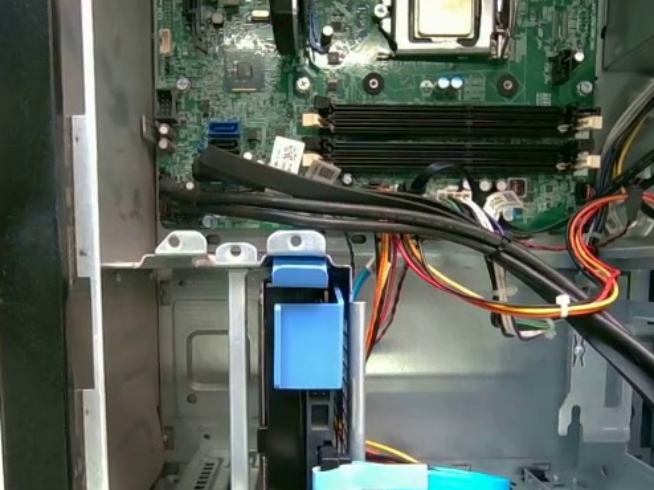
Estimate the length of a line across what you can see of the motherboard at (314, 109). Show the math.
True span ≈ 23.6 cm
Edge pixels: (156, 109), (591, 109)
Span in the image = 591 − 156 = 435 px
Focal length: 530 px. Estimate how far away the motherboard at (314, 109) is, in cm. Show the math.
Depth = focal length × true span ÷ span in the image = 530 × 23.6 ÷ 435 = 28.8 cm
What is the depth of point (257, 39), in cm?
28.8
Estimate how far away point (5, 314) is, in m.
0.141
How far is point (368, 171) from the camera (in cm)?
28.9
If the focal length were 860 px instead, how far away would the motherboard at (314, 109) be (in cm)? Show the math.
Depth = focal length × true span ÷ span in the image = 860 × 23.6 ÷ 435 = 46.7 cm
